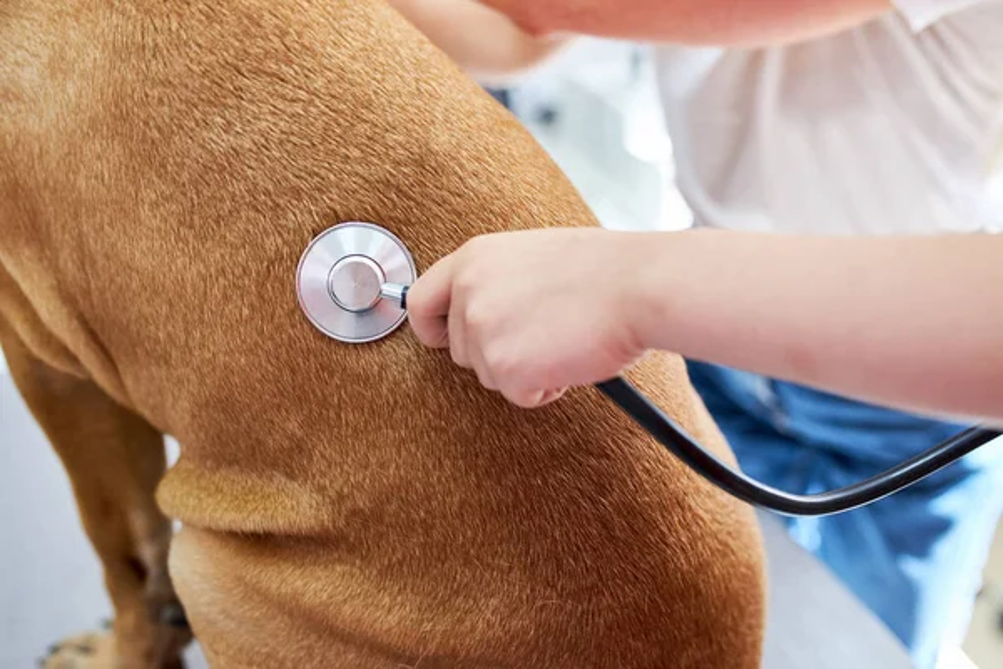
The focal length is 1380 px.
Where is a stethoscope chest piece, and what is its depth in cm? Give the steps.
Location: (353, 281)
Opposite edges: (338, 340), (368, 223)
Size in pixels = √((368 - 338)² + (340 - 223)²) = 121 px
True size ≈ 4.6 cm
Depth = focal length × true size / size in pixels = 1380 × 4.6 / 121 = 52.5 cm
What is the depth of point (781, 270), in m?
0.402
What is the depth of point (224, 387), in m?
0.554
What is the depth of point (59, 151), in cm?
55.1
